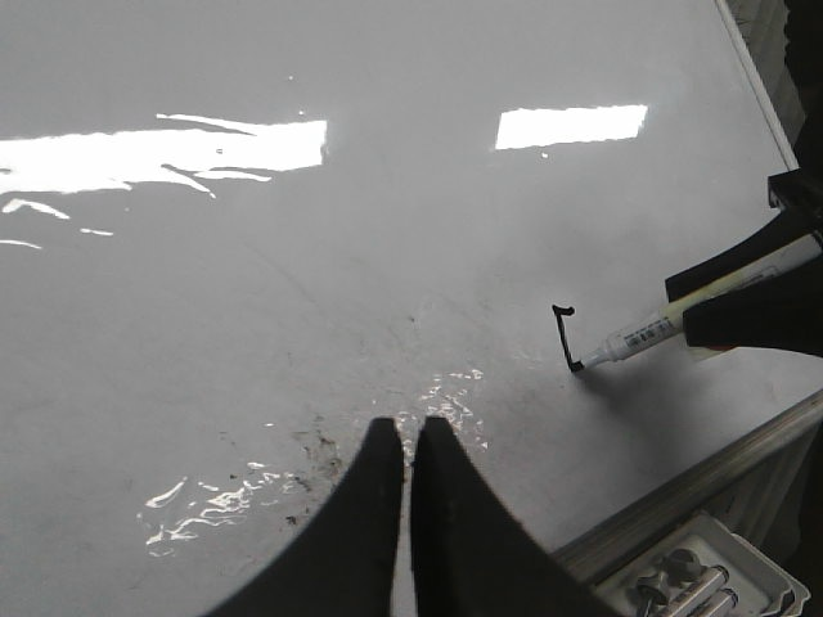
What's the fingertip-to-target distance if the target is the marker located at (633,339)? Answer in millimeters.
243 mm.
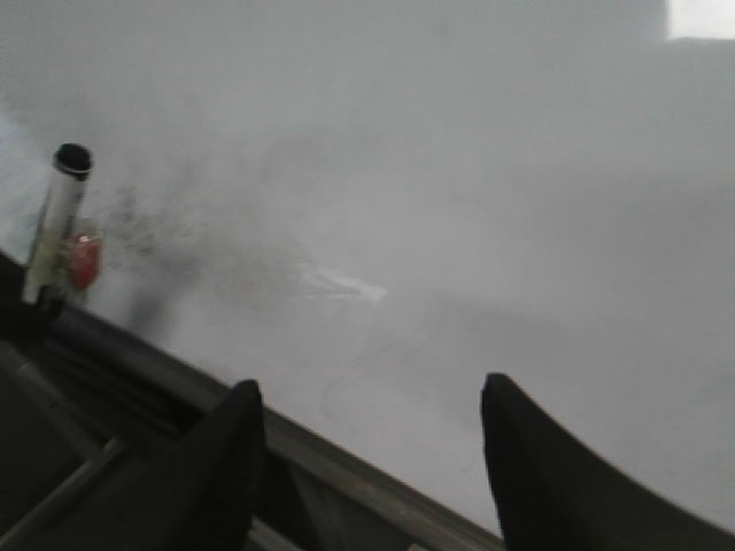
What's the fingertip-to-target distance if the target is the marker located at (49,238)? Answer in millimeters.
226 mm.
